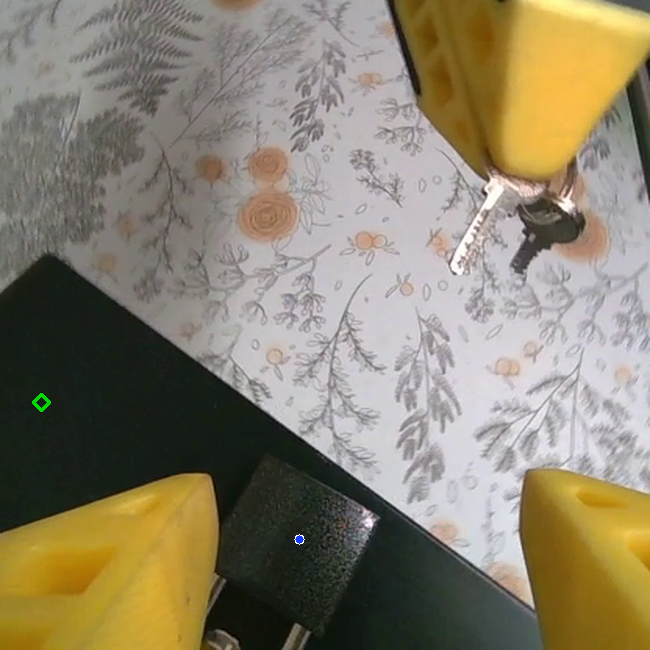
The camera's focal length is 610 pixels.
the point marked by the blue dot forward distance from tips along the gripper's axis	0.027 m
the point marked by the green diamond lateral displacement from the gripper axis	0.088 m left
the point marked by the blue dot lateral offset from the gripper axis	0.015 m left
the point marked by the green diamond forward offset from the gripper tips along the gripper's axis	0.063 m
